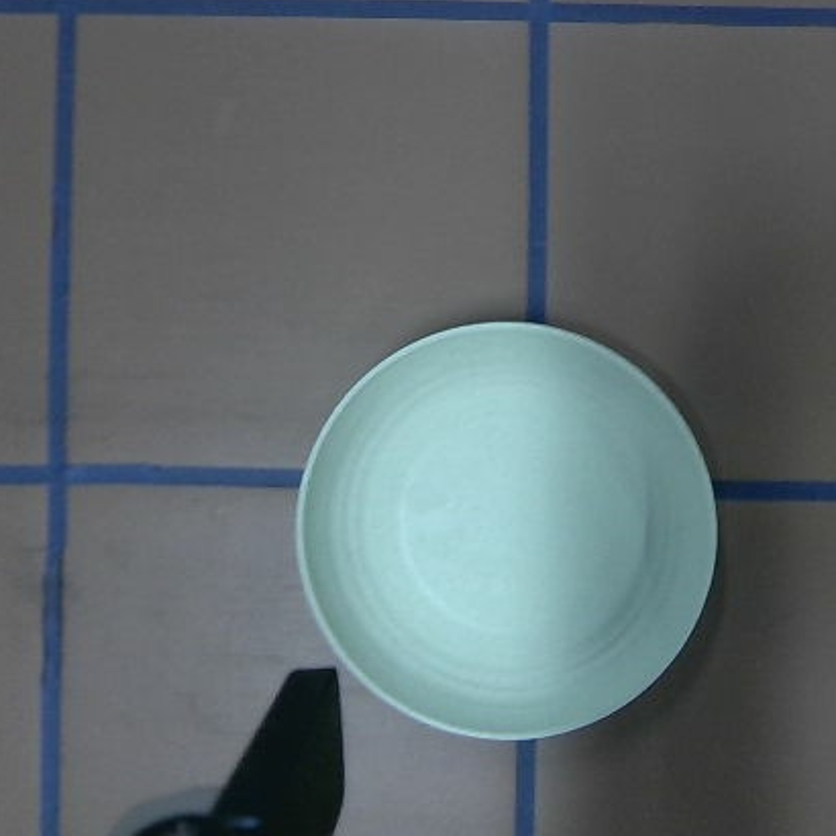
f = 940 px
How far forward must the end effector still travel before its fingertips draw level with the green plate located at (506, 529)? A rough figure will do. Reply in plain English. 328 millimetres in the pointing direction.
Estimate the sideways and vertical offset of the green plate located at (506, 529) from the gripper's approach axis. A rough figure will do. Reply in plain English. Move the gripper 35 millimetres to the left and 71 millimetres down.
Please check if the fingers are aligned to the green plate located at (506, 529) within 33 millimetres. nope
